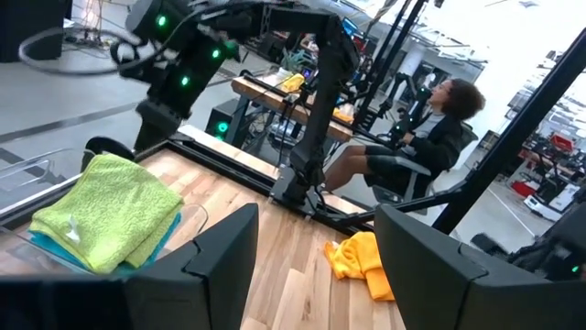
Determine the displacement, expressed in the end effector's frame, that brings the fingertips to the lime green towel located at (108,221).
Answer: left: 291 mm, down: 171 mm, forward: 290 mm
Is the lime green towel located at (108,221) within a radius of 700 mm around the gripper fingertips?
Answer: yes
